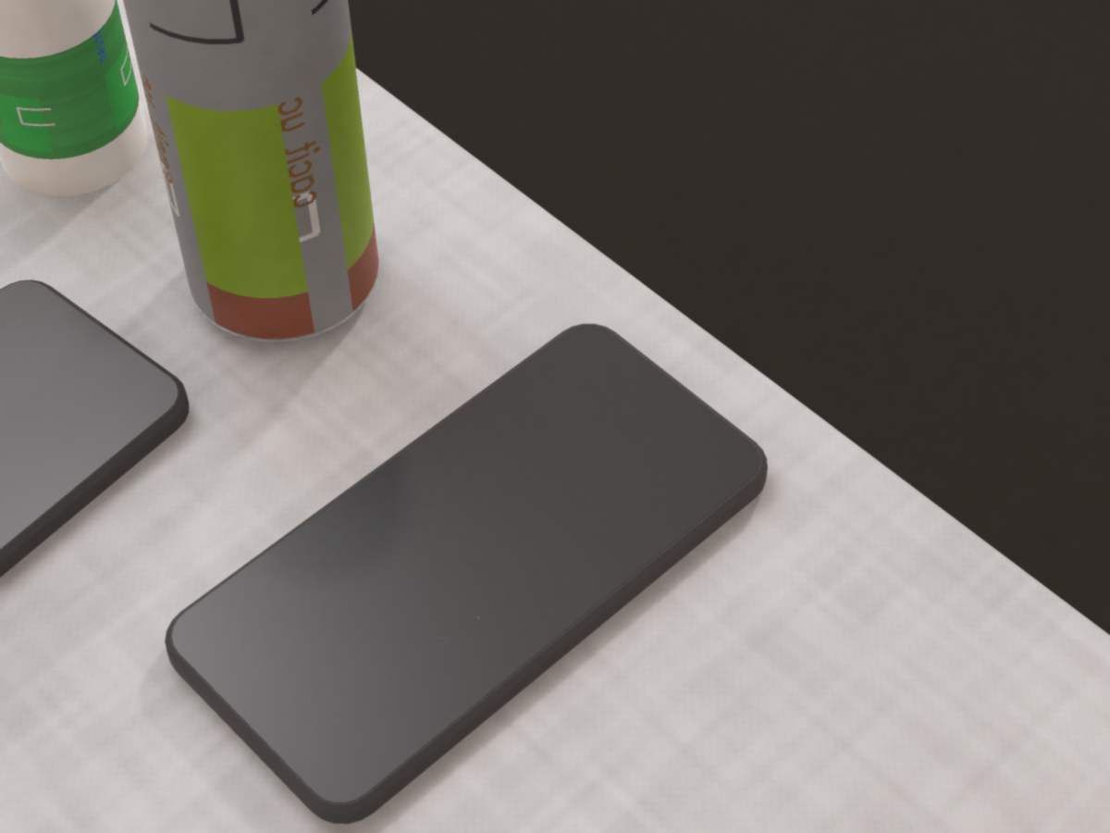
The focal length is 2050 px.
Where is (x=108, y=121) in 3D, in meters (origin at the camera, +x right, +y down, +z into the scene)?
(-0.127, -0.084, 0.584)

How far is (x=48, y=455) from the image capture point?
52.9 centimetres

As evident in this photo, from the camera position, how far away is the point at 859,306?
851 millimetres

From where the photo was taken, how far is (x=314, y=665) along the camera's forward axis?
48.9 centimetres

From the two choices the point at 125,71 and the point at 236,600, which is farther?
the point at 125,71

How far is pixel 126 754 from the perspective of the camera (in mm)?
484

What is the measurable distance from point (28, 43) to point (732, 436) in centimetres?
21.6

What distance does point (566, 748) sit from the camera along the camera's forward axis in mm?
484

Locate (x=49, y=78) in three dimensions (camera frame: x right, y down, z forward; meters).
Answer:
(-0.138, -0.092, 0.561)

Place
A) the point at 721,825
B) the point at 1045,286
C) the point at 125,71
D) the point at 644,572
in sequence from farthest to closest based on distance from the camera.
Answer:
the point at 1045,286 > the point at 125,71 > the point at 644,572 > the point at 721,825

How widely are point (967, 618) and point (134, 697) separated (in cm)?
20.4

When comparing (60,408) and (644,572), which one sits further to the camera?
(60,408)

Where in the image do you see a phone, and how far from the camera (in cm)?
(462,569), 50.5 cm

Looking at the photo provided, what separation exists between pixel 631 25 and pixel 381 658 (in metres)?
0.436

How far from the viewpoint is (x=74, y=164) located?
1.928 ft

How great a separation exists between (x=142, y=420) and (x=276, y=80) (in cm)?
10.4

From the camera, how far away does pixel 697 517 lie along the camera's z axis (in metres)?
0.514

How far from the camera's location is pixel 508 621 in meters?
0.496
